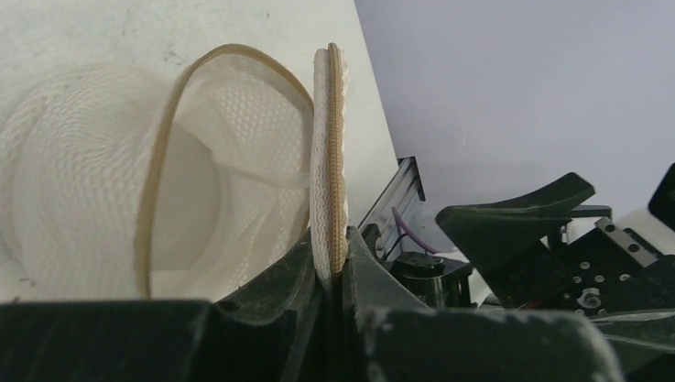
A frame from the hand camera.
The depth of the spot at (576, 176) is 280 millimeters.
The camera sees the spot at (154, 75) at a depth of 290 millimeters.
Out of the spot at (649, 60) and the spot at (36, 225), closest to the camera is the spot at (36, 225).
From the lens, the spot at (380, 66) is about 660 millimeters away.
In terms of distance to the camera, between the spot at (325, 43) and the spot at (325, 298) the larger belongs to the spot at (325, 43).
